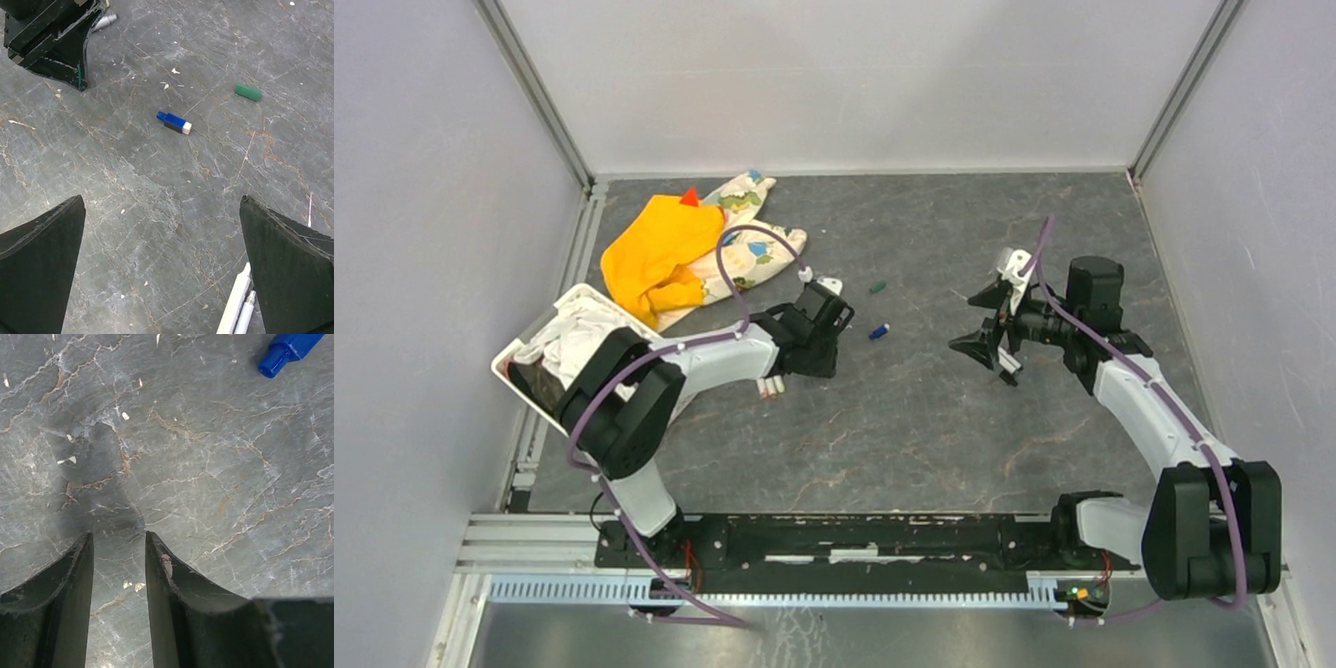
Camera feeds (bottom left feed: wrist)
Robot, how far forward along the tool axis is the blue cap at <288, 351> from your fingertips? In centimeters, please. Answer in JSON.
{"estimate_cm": 4.8}
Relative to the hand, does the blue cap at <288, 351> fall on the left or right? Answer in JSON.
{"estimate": "right"}
